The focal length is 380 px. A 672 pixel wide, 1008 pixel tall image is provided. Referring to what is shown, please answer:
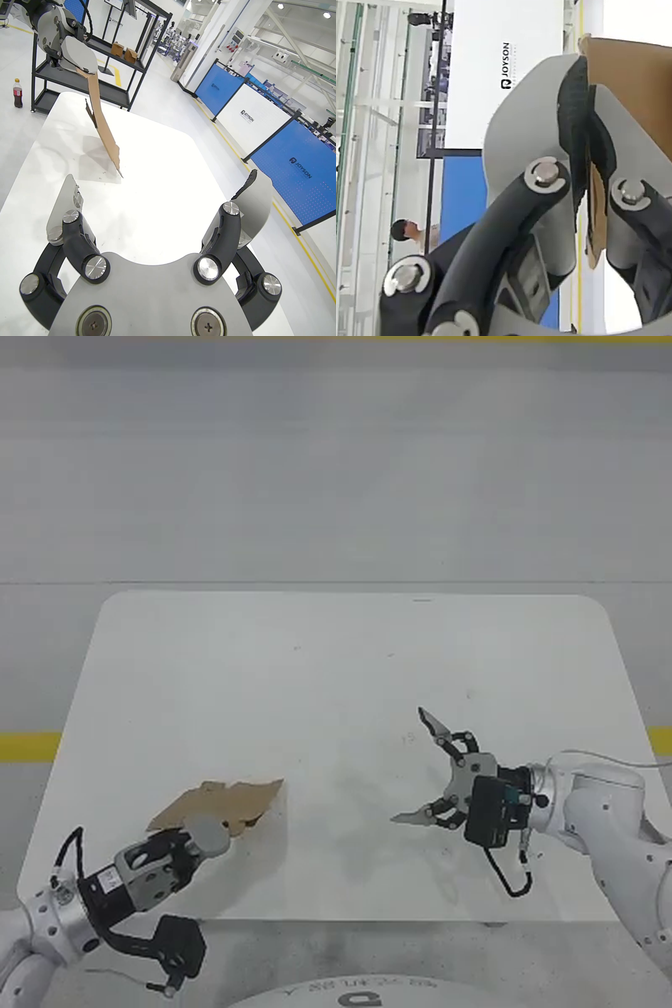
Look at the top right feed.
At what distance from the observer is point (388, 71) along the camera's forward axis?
536.9cm

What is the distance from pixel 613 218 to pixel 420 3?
11.301 ft

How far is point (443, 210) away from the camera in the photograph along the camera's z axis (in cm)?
317.5

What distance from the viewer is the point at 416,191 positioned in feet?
17.597

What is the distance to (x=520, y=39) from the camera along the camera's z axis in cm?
308.6

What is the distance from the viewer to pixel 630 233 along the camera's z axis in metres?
0.084

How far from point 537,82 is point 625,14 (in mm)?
511

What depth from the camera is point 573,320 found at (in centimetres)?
330.5

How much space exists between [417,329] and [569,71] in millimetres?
81

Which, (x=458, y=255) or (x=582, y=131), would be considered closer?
(x=458, y=255)

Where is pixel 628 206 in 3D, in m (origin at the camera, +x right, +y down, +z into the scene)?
(0.028, 0.009, 0.085)

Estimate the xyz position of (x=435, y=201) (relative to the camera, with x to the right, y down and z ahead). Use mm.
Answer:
(-529, 249, 3267)

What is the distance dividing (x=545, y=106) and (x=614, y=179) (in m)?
0.031

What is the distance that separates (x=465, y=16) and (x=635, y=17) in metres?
2.754

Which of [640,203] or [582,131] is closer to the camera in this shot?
[640,203]

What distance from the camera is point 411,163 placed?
5366mm

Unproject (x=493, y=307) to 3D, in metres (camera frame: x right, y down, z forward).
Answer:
(-0.001, 0.024, 0.074)

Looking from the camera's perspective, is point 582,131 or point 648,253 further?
point 582,131

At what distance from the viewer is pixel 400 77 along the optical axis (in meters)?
5.371

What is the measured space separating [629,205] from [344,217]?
19.039 feet

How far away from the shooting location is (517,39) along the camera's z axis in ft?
10.114
